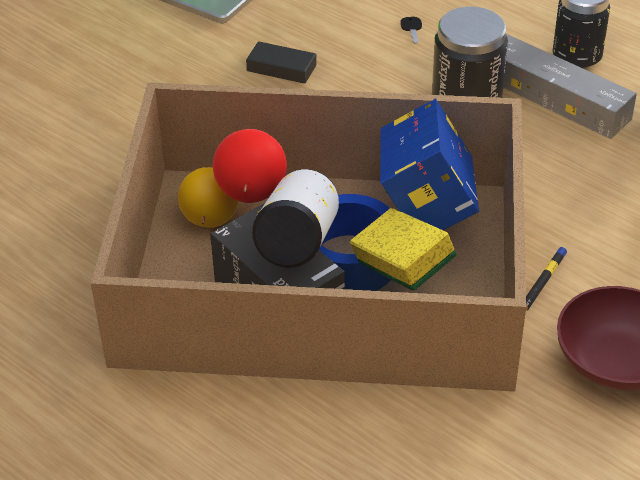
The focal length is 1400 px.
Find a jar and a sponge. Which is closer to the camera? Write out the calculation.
Jar: at (470, 53), depth ≈ 156.9 cm
Sponge: at (403, 248), depth ≈ 133.9 cm
Depths: 133.9 < 156.9
Answer: sponge
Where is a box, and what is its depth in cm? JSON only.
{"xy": [428, 167], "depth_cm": 136.7}
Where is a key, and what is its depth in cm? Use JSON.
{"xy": [411, 26], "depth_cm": 176.6}
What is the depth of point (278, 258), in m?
1.306
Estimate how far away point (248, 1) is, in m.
1.806
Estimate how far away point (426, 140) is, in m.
1.397
